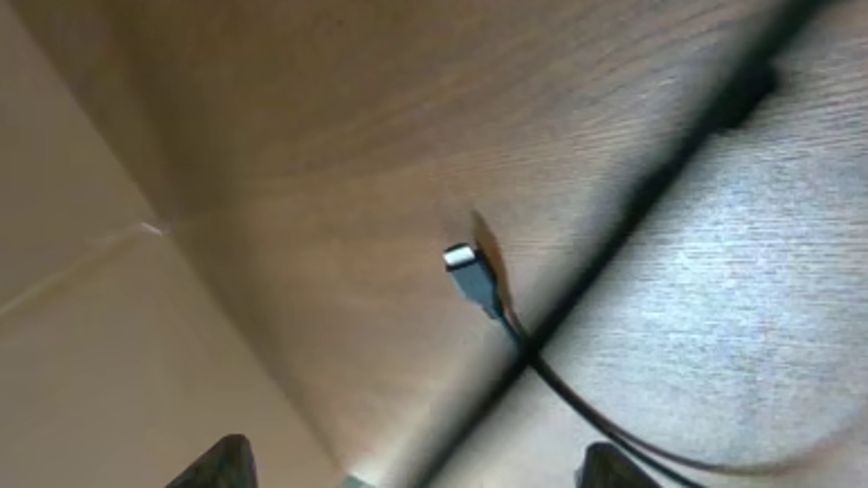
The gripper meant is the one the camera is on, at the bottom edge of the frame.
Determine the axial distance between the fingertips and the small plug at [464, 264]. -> 279 mm
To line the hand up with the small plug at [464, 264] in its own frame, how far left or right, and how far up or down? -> 20 mm right / 122 mm down
